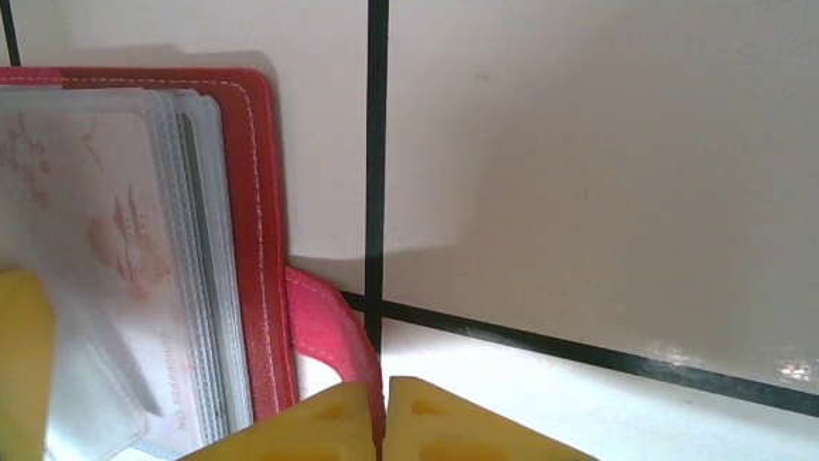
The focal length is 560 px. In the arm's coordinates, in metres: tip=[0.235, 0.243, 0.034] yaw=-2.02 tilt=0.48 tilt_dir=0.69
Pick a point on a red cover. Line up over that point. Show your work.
Red cover: at (320, 324)
Going straight down, the gripper lands at: (426, 346)
Offset right in the image ≈ -0.022 m
Offset up in the image ≈ 0.002 m
Image right, in the arm's axes = (cos(yaw), sin(yaw)) = (cos(-2.02), sin(-2.02)) = (-0.434, -0.901)
Image up, in the arm's axes = (-sin(yaw), cos(yaw)) = (0.901, -0.434)
Move = offset right · image right + offset up · image up = -0.022 · (-0.434, -0.901) + 0.002 · (0.901, -0.434) = (0.011, 0.019) m
Target = tip + move = (0.235, 0.243) + (0.011, 0.019) = (0.246, 0.262) m
Length of the move = √(0.011² + 0.019²) = 0.022 m
Lined up before moving (within 0.02 m)? 0.022 ≥ 0.02, so no
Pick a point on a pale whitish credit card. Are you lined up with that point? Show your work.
Pale whitish credit card: at (75, 171)
Going straight down, the gripper lands at: (426, 346)
Offset right in the image ≈ -0.073 m
Offset up in the image ≈ 0.035 m
Image right, in the arm's axes = (cos(yaw), sin(yaw)) = (cos(-2.02), sin(-2.02)) = (-0.434, -0.901)
Image up, in the arm's axes = (-sin(yaw), cos(yaw)) = (0.901, -0.434)
Move = offset right · image right + offset up · image up = -0.073 · (-0.434, -0.901) + 0.035 · (0.901, -0.434) = (0.063, 0.051) m
Target = tip + move = (0.235, 0.243) + (0.063, 0.051) = (0.298, 0.294) m
Length of the move = √(0.063² + 0.051²) = 0.081 m
Lined up (within 0.02 m)? 0.081 ≥ 0.02, so no
